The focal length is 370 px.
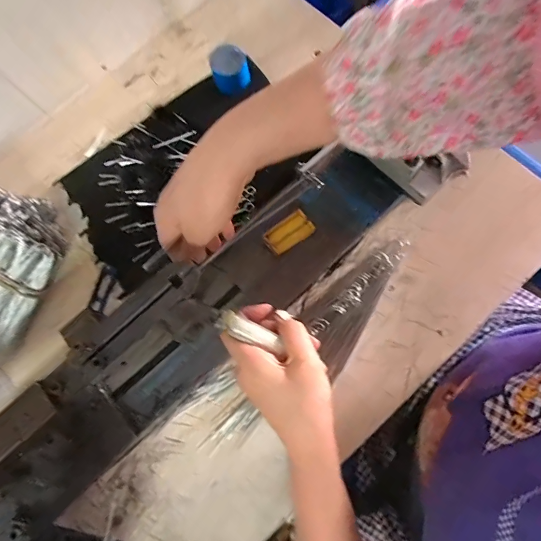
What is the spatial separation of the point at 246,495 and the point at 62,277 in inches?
13.41

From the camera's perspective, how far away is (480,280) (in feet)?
1.407

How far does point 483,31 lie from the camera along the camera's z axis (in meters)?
0.190

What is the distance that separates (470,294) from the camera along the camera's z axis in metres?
0.424

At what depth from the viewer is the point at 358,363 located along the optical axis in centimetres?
40.9

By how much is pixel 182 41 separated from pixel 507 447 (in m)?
0.622

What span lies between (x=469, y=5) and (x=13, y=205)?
0.491 m

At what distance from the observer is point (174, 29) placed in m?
0.548

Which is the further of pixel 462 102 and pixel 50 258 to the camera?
pixel 50 258

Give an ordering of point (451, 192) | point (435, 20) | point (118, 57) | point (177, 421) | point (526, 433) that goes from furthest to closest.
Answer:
point (118, 57)
point (451, 192)
point (177, 421)
point (526, 433)
point (435, 20)

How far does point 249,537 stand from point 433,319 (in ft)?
0.987

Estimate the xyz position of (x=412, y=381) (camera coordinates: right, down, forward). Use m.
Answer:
(0.153, 0.120, 0.399)

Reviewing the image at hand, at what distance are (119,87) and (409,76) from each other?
0.476m

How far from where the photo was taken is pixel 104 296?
44.6cm

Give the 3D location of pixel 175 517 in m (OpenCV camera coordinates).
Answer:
(-0.100, 0.261, 0.391)

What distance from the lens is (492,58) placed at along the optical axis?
0.198 metres

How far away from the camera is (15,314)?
1.393ft

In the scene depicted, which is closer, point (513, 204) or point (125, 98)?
point (513, 204)

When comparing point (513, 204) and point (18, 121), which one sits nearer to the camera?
point (513, 204)

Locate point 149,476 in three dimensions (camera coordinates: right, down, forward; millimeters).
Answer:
(-133, 225, 404)

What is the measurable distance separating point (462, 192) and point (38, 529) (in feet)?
1.907

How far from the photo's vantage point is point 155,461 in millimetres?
407

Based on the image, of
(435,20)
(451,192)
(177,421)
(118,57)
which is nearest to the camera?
(435,20)
